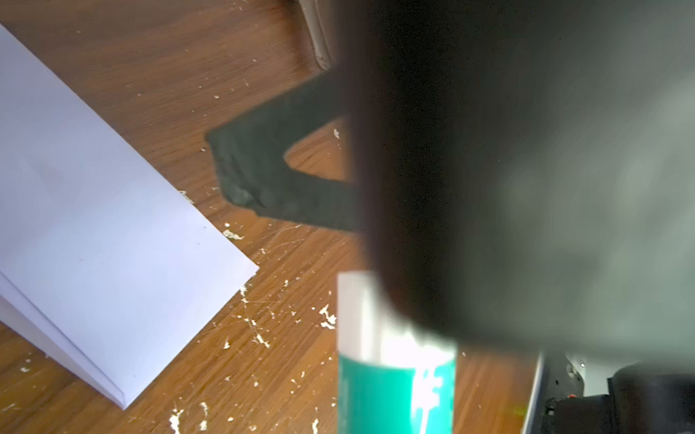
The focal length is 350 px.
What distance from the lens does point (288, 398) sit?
22.2cm

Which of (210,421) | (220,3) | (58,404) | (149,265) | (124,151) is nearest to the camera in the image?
(58,404)

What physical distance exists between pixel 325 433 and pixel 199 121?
231 millimetres

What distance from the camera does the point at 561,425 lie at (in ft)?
1.033

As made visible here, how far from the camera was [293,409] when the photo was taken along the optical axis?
0.220 metres

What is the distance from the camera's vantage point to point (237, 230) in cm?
26.1

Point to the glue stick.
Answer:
[394, 421]

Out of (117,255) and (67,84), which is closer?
(117,255)

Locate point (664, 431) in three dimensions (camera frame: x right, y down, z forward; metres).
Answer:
(0.263, 0.163, 0.239)

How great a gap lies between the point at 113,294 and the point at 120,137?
0.099m

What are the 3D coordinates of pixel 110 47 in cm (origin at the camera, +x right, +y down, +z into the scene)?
(-15.9, -10.5, 27.6)

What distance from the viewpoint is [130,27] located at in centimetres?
29.2

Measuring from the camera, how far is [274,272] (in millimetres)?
259

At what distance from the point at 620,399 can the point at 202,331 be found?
0.359 m

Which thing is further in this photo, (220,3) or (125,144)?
(220,3)

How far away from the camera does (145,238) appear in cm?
22.7

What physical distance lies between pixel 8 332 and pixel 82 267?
41 millimetres

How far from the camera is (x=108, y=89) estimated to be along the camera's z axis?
261 millimetres
